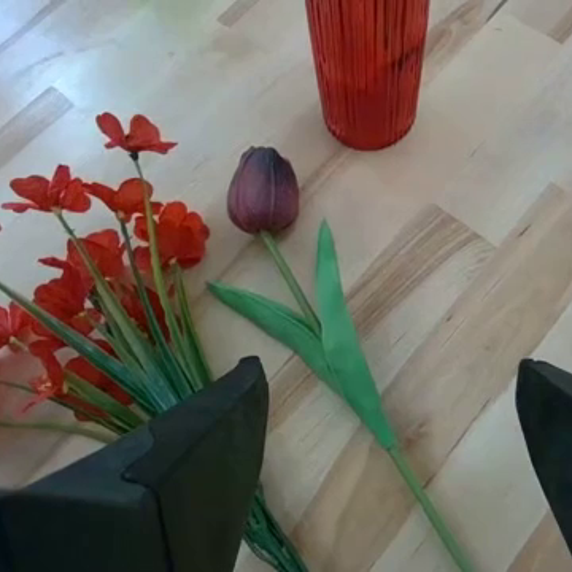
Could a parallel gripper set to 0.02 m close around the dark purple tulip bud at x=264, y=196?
No.

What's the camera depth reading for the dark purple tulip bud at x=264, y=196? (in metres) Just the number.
0.243

